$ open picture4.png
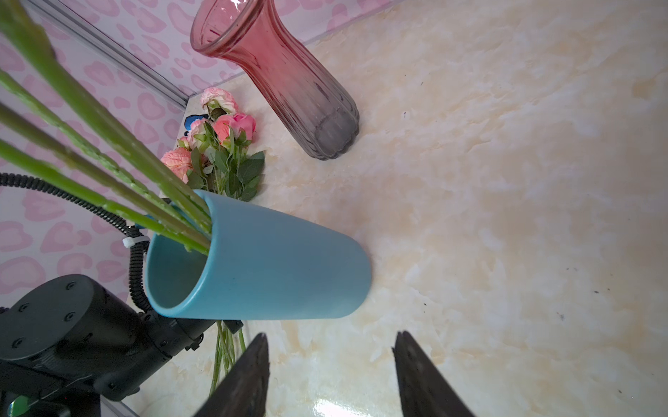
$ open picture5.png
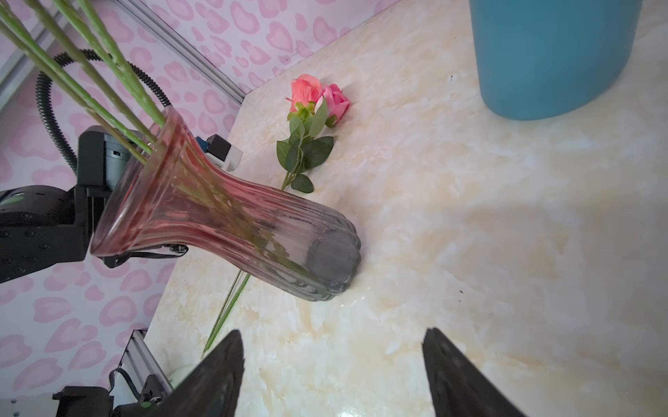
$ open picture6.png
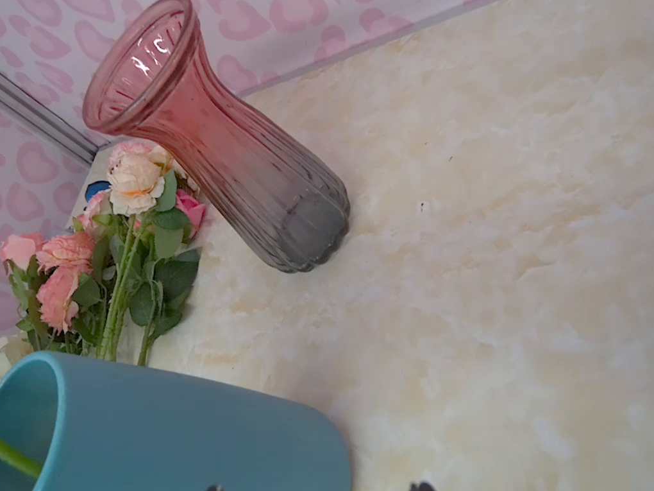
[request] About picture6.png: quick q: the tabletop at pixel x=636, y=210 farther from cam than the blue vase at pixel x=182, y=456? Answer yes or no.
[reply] yes
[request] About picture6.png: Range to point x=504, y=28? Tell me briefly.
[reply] 422 mm from the camera.
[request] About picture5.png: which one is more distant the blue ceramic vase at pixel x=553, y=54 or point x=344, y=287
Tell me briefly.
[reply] Point x=344, y=287, I'd say.
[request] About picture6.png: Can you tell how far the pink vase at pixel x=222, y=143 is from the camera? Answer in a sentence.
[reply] Its depth is about 304 mm.
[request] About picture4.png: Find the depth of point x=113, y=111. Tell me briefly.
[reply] Close to 619 mm.
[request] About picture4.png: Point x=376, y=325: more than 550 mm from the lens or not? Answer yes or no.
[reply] no
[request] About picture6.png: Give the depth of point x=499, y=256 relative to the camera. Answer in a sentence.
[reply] The depth is 326 mm.
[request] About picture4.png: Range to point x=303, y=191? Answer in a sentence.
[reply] It's about 393 mm away.
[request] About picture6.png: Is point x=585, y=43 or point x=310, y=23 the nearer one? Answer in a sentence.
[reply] The closer one is point x=585, y=43.
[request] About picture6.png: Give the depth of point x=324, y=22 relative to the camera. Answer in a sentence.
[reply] It's 539 mm away.
